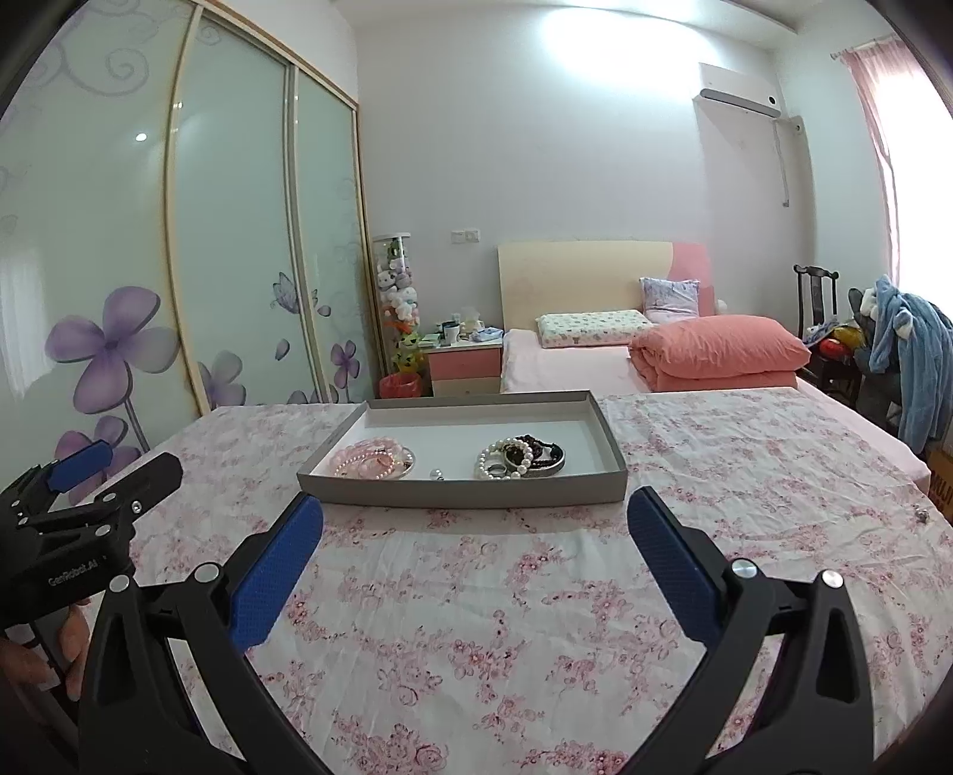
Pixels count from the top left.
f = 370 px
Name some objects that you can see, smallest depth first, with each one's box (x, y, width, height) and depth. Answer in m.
- gray rectangular tray: [298, 391, 329, 118]; 0.315 m
- red folded quilt: [629, 315, 181, 77]; 1.121 m
- pillow: [537, 309, 116, 39]; 1.938 m
- pillow: [640, 278, 60, 46]; 2.107 m
- pink nightstand: [424, 339, 78, 58]; 2.249 m
- red trash bin: [379, 373, 43, 26]; 2.254 m

